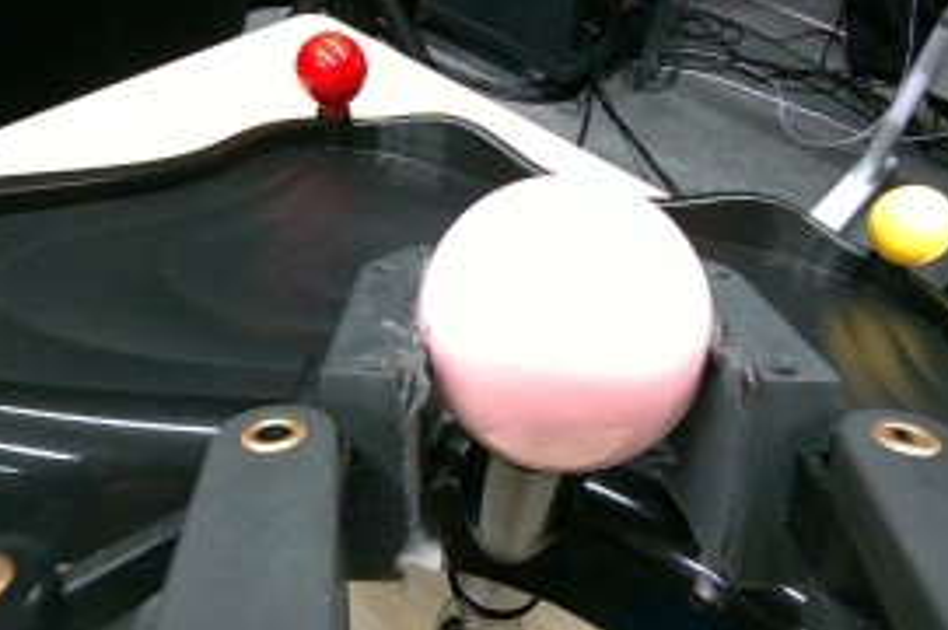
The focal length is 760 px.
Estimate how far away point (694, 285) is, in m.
0.087
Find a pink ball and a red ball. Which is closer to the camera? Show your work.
Pink ball: pixel (564, 320), depth ≈ 8.3 cm
Red ball: pixel (330, 71), depth ≈ 32.2 cm
Depths: 8.3 < 32.2
Closer to the camera: pink ball
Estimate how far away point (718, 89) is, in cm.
192.0
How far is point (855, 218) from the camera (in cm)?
159.0
